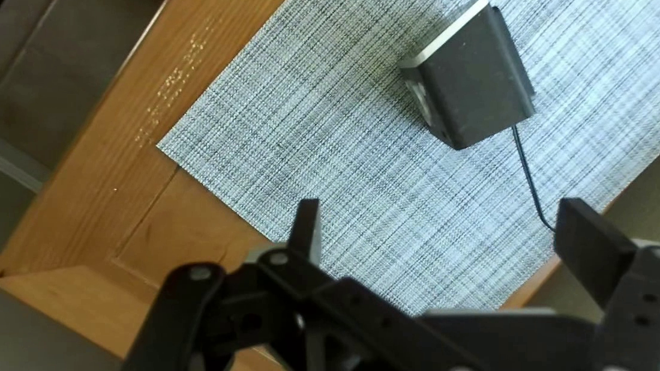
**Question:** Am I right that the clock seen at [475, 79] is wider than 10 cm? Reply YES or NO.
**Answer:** NO

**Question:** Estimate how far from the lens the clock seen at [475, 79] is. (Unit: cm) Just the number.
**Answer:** 27.5

